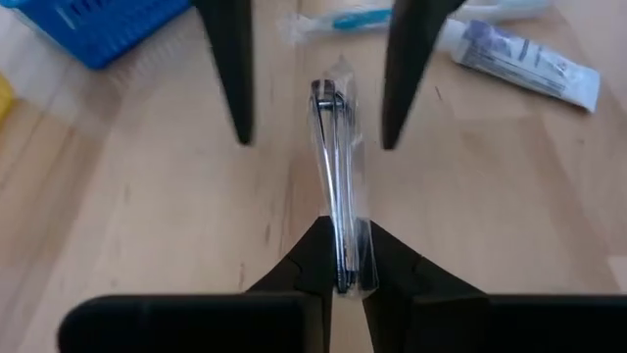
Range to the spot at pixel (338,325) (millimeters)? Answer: 131
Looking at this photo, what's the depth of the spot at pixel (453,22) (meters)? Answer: 0.193
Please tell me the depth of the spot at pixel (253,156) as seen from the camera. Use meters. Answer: 0.175
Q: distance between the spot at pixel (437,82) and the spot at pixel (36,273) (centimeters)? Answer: 23.6
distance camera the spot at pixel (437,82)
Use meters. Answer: 0.194
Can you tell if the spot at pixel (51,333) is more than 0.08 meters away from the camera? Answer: Yes.
